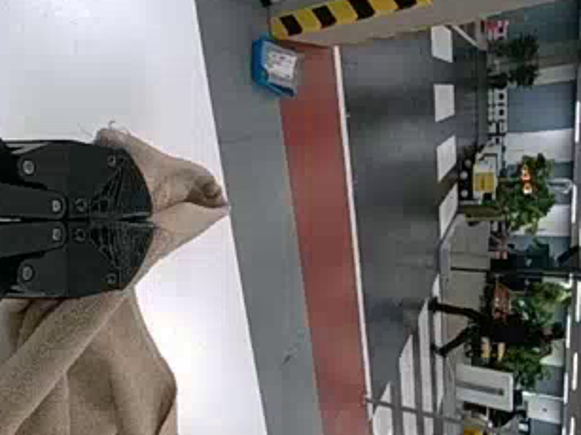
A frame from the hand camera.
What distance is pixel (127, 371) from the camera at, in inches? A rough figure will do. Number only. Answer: 15
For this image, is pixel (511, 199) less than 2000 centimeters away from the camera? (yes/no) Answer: Yes.
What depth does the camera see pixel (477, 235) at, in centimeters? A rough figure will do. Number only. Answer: 932
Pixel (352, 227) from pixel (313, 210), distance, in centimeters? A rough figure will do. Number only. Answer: 70
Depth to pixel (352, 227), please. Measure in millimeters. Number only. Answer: 3191
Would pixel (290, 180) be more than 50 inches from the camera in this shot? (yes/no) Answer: Yes.
